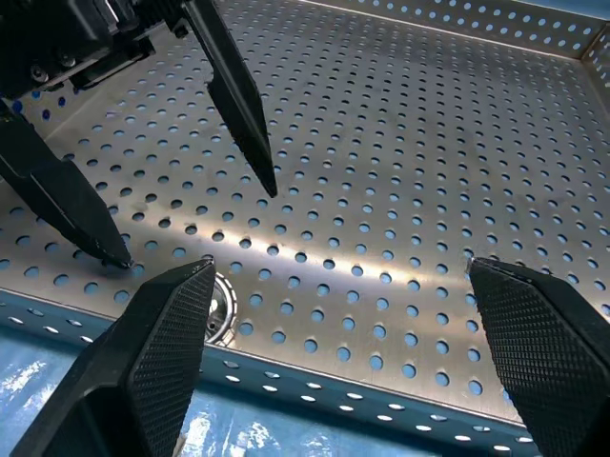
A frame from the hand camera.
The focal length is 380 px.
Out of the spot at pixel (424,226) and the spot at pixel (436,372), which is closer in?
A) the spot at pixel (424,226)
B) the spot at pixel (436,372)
B

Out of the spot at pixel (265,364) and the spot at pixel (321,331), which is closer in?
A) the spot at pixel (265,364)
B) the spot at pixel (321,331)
A

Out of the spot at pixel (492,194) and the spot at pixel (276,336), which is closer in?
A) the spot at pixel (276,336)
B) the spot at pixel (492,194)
A

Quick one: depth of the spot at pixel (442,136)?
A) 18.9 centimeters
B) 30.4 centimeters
B

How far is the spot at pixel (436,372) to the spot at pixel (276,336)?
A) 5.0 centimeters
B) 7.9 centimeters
B

